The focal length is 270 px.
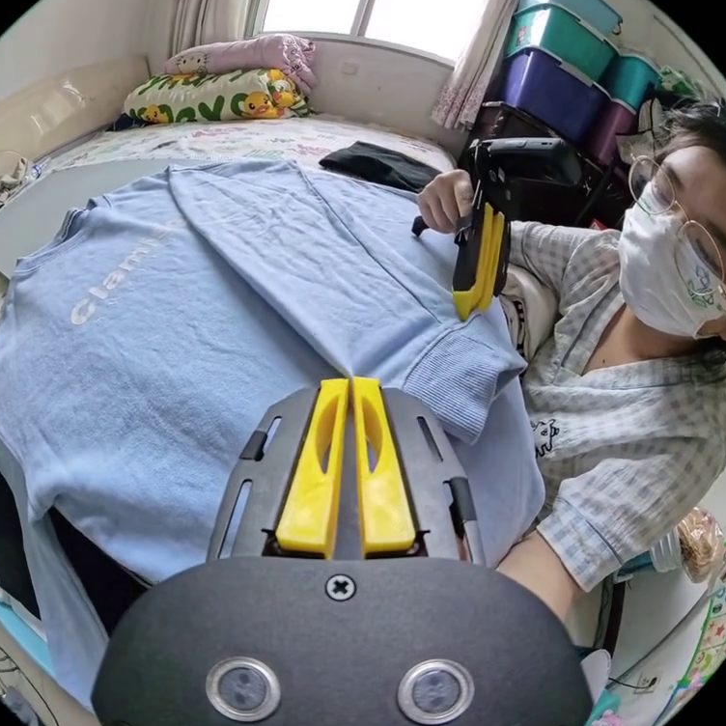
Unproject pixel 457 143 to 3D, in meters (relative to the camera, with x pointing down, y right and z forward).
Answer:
(-1.775, 0.783, 1.708)

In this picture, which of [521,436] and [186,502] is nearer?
[186,502]

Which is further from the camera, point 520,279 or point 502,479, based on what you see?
point 520,279

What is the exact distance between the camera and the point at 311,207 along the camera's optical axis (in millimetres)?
455

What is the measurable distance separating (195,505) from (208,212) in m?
0.460

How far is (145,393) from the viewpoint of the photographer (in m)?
0.207

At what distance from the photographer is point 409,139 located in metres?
1.515

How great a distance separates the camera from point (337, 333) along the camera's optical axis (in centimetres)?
29.0

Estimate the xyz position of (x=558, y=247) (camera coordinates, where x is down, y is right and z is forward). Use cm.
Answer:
(-30.0, 50.7, 56.3)

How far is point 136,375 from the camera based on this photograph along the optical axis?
0.698 ft

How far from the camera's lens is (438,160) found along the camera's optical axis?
1.223m

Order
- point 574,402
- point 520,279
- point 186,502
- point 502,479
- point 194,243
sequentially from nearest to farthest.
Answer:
point 186,502 < point 502,479 < point 194,243 < point 574,402 < point 520,279

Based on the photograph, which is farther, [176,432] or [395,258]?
[395,258]

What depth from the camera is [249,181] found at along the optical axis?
491 millimetres

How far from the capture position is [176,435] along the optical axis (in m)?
0.197

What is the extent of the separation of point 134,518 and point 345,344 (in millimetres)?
262

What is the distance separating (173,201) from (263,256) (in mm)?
317

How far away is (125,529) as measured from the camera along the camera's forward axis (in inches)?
5.66

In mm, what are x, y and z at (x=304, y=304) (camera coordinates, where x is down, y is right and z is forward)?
(-67, -66, 299)

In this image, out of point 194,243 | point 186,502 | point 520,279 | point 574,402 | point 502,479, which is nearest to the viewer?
point 186,502

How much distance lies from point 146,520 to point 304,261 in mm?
348

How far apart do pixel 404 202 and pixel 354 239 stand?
27.9cm

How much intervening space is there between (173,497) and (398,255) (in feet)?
1.404
